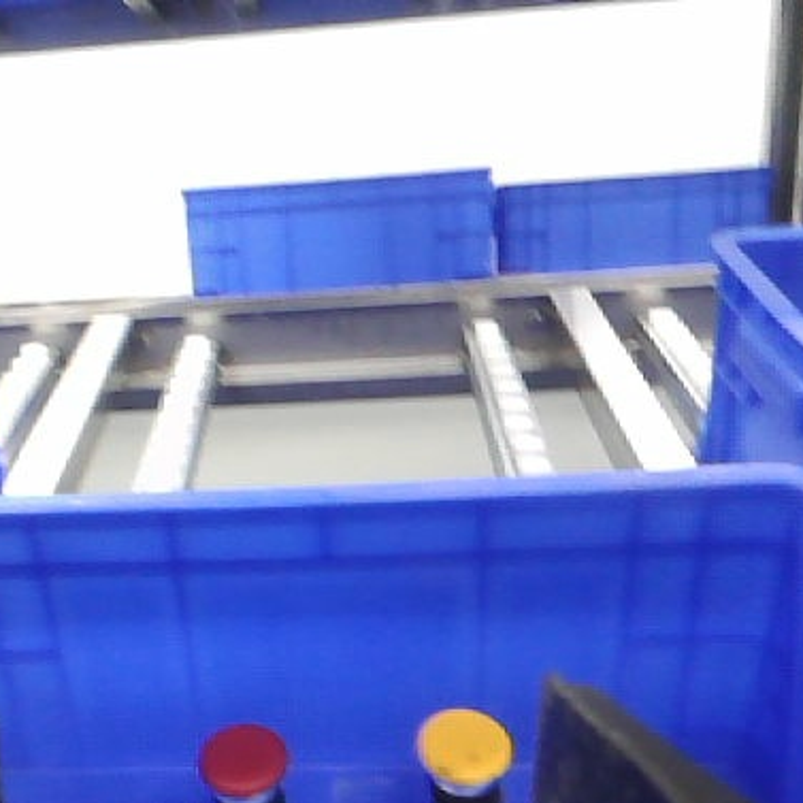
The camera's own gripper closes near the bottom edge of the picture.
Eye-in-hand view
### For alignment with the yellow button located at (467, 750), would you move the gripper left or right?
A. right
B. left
A. right

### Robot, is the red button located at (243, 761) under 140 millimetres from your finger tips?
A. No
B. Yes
A. No

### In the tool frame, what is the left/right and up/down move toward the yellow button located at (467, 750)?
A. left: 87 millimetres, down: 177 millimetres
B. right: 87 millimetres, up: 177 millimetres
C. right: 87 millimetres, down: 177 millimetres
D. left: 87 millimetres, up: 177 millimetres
C. right: 87 millimetres, down: 177 millimetres

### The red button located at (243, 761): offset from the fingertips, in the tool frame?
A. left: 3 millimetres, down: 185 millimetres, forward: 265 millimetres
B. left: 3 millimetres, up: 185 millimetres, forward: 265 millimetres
A. left: 3 millimetres, down: 185 millimetres, forward: 265 millimetres

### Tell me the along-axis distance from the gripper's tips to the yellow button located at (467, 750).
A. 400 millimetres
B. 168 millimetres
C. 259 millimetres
C. 259 millimetres

